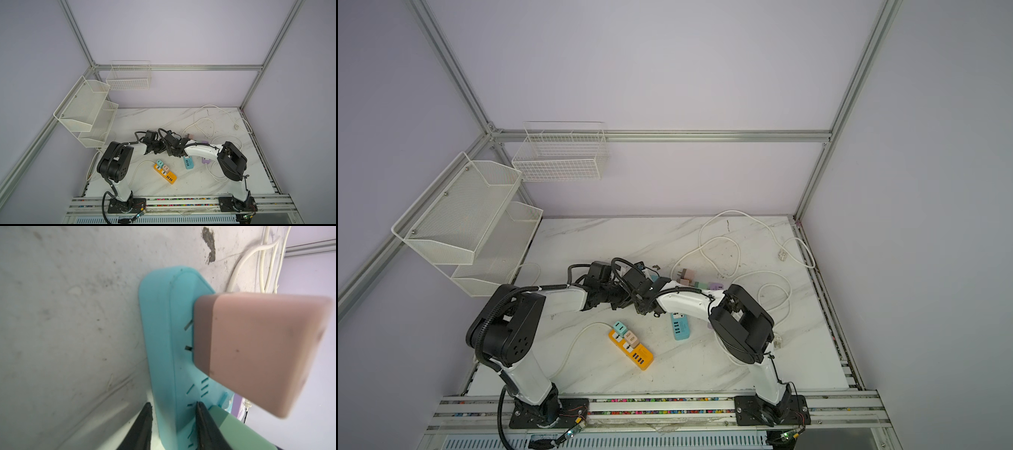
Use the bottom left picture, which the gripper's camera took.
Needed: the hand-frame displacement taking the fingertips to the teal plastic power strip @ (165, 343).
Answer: left 4 mm, up 54 mm and back 1 mm
